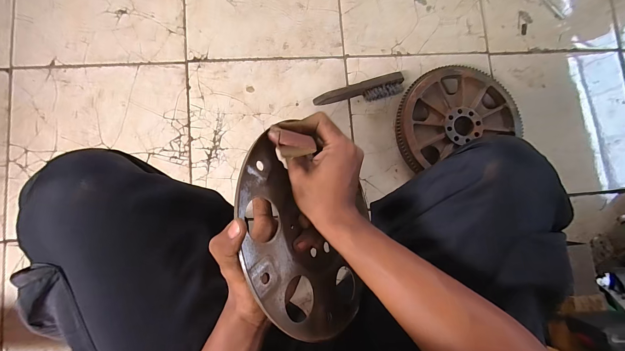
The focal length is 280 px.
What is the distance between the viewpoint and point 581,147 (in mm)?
908

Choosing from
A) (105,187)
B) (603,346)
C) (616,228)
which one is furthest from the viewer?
(616,228)

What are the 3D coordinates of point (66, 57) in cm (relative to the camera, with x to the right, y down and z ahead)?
(-60.0, -28.9, 68.5)

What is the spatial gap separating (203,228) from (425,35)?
0.769 metres

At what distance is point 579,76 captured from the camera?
0.872 metres

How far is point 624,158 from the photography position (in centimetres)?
79.1

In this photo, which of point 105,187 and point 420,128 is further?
point 420,128

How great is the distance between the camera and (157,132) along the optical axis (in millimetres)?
689

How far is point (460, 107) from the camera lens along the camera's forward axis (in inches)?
27.76

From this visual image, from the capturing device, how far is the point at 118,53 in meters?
0.699

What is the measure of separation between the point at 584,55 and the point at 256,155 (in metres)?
1.115

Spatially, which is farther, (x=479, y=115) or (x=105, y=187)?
(x=479, y=115)

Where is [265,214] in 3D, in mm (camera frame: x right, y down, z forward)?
(-53, 45, 319)

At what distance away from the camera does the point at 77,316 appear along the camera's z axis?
0.250 m

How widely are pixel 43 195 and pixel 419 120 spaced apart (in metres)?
0.697

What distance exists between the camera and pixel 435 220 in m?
0.318

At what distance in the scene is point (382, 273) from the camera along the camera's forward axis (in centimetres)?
28.0

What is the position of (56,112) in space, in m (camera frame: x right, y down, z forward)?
(-0.615, -0.151, 0.676)

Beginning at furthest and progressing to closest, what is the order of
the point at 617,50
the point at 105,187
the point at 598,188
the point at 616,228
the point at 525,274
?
the point at 598,188 > the point at 617,50 > the point at 616,228 > the point at 525,274 > the point at 105,187

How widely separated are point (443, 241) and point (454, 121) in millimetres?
489

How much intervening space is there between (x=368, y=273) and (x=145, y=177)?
0.776 ft

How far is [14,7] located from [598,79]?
5.216ft

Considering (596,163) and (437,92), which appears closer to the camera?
(437,92)
